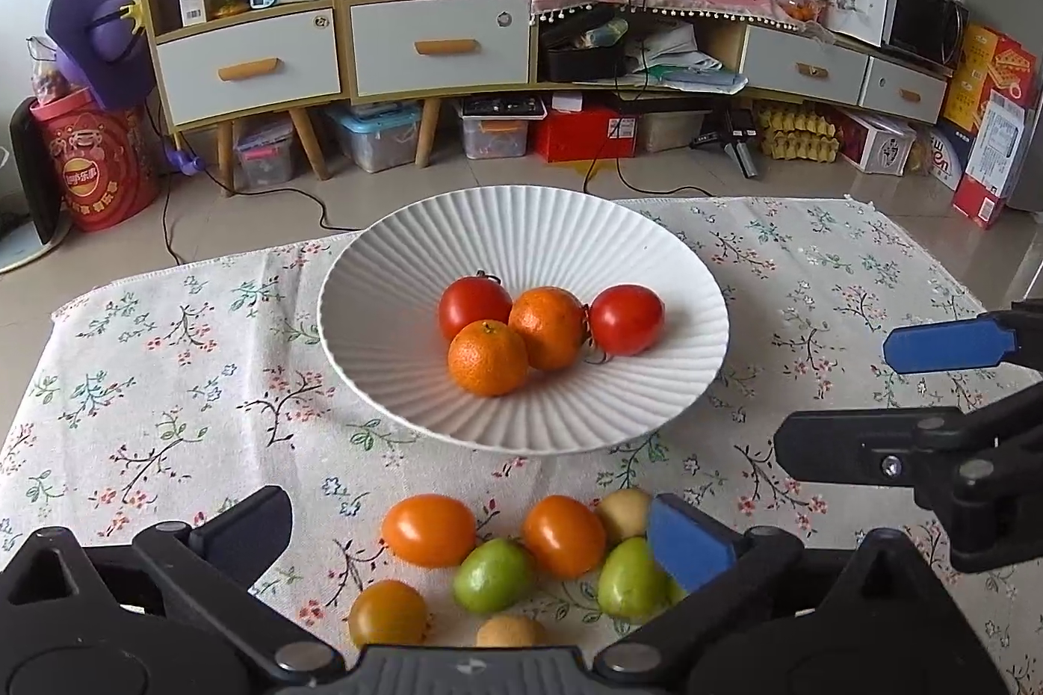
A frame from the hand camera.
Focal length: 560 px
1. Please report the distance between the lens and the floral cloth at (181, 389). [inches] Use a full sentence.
The depth at the floral cloth at (181, 389) is 11.4 inches.
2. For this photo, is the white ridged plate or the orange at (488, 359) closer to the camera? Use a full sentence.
For the white ridged plate versus the orange at (488, 359), closer to the camera is the orange.
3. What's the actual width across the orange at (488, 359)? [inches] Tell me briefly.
The orange at (488, 359) is roughly 1.4 inches across.
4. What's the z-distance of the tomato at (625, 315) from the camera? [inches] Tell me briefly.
The tomato at (625, 315) sits 10.0 inches from the camera.
